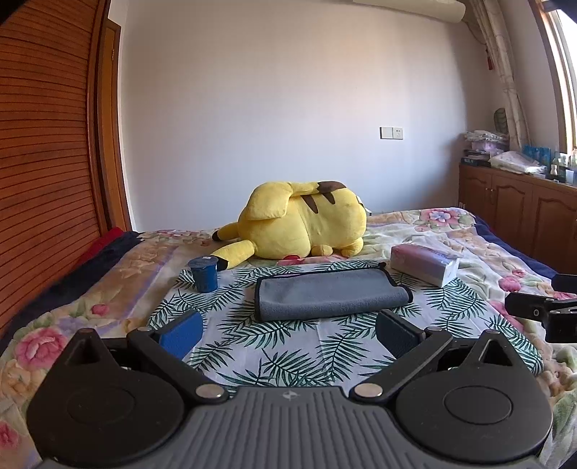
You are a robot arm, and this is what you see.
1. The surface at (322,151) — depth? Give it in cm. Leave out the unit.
164
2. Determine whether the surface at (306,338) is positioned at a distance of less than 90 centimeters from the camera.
yes
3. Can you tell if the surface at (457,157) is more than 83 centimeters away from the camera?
yes
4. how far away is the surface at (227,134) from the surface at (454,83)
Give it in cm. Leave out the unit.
170
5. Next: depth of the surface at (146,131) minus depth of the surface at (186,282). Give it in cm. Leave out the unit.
94
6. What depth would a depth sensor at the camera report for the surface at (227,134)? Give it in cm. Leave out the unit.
158
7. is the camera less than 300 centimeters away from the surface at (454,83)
yes
